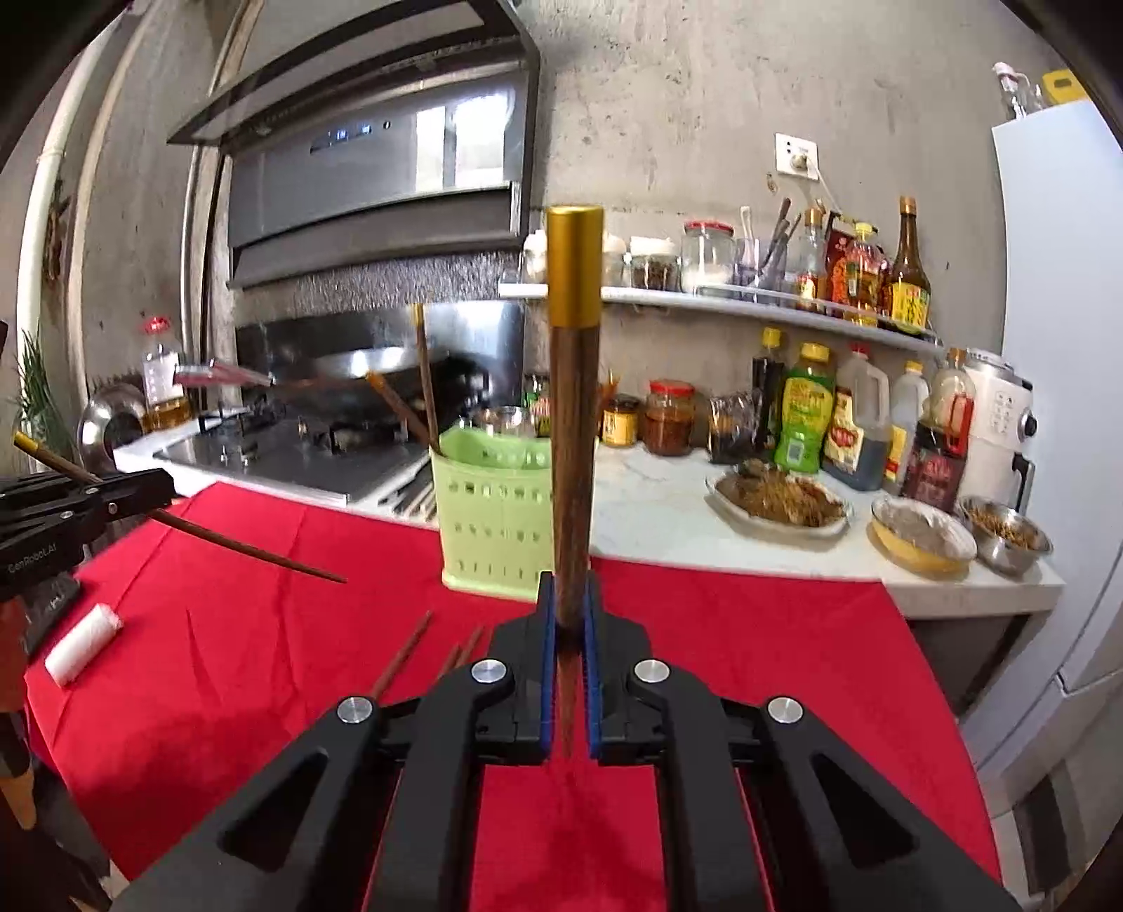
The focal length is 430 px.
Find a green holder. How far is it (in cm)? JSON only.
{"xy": [491, 519], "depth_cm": 36.7}
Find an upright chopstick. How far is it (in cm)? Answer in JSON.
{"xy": [575, 421], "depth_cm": 6.7}
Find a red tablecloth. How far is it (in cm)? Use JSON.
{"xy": [737, 666], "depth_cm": 31.1}
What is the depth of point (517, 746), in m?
0.064
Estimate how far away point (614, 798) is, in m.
0.209
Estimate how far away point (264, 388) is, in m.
0.573
